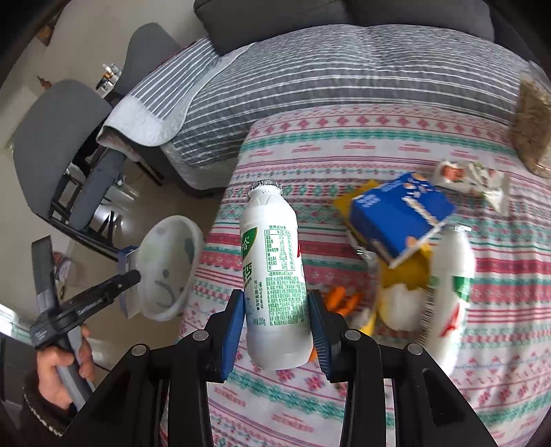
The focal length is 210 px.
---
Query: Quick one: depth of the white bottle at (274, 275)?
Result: Around 109 millimetres.
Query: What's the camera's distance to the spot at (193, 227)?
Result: Around 320 millimetres.
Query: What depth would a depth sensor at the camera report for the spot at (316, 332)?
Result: Around 93 millimetres.
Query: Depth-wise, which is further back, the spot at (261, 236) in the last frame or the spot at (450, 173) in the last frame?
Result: The spot at (450, 173) in the last frame.
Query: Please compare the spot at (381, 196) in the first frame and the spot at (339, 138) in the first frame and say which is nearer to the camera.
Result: The spot at (381, 196) in the first frame.
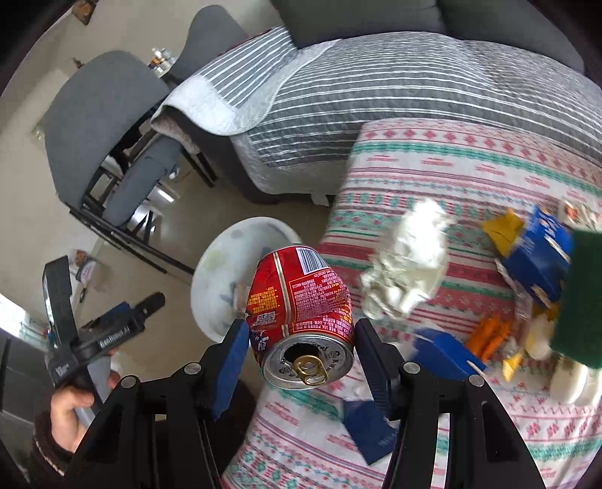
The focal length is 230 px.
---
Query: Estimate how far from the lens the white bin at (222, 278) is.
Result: Around 384 millimetres.
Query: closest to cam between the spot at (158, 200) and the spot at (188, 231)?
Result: The spot at (188, 231).
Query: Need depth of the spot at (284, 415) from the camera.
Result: Around 183 millimetres.
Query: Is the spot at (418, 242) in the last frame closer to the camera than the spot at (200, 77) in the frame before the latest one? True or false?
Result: True.
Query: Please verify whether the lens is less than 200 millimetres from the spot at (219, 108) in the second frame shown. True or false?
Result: False.
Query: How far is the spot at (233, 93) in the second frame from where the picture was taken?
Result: Around 461 millimetres.
